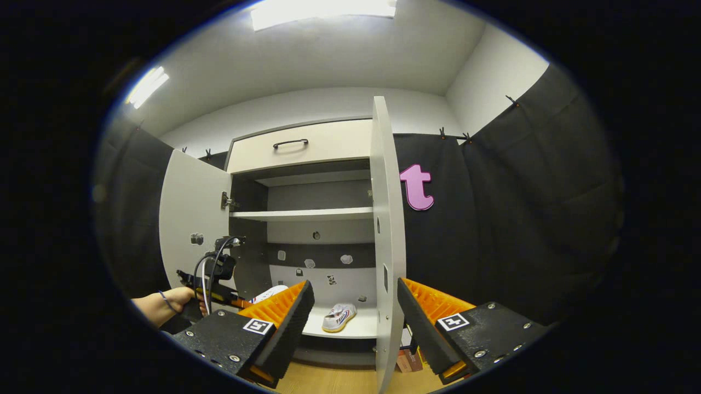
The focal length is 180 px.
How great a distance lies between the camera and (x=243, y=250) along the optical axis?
573 mm

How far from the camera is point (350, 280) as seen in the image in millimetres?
721

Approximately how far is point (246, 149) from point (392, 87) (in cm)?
203.8

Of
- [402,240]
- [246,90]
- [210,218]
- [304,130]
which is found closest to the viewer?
[402,240]

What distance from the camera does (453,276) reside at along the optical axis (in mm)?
760

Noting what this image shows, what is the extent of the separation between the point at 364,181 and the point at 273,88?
2047 millimetres

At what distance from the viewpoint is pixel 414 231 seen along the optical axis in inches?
33.52

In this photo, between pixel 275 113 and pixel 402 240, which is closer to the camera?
pixel 402 240

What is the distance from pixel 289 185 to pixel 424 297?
805mm

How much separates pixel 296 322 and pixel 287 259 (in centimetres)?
76.6

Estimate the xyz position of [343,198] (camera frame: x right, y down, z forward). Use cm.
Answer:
(-3.3, -1.2, 78.3)

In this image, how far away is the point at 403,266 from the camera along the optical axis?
17.1 cm

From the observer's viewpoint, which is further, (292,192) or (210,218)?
(292,192)

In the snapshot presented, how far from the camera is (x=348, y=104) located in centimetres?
166.2

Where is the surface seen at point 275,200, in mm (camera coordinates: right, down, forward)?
(-367, -4, 803)

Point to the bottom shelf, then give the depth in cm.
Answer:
[350,327], 46.6 cm

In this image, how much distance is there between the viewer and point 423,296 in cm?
10.5

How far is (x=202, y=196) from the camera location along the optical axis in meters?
0.37
